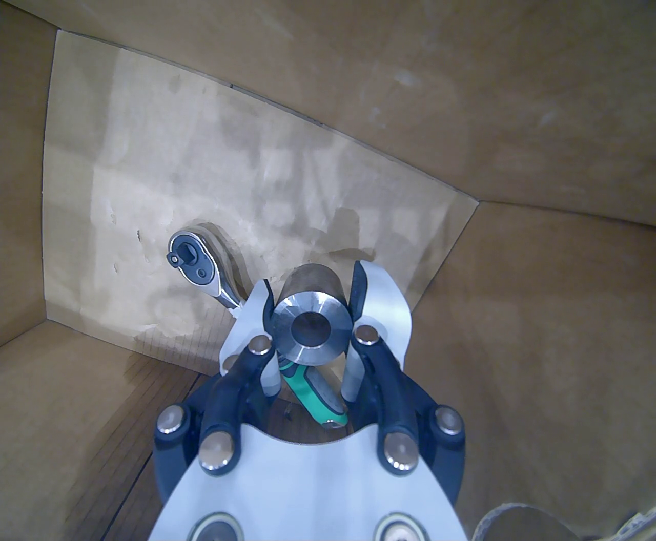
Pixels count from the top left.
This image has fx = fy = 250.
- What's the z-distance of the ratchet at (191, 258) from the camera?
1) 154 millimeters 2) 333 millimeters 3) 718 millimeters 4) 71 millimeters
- 1
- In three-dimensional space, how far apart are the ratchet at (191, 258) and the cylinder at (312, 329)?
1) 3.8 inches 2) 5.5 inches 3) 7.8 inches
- 1
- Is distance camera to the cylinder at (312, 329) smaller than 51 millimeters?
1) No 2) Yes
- 1
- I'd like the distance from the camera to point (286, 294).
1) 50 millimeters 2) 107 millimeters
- 2
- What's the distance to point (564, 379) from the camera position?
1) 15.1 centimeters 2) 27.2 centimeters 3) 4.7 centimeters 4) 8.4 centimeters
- 4
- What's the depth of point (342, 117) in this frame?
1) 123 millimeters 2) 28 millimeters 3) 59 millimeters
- 1
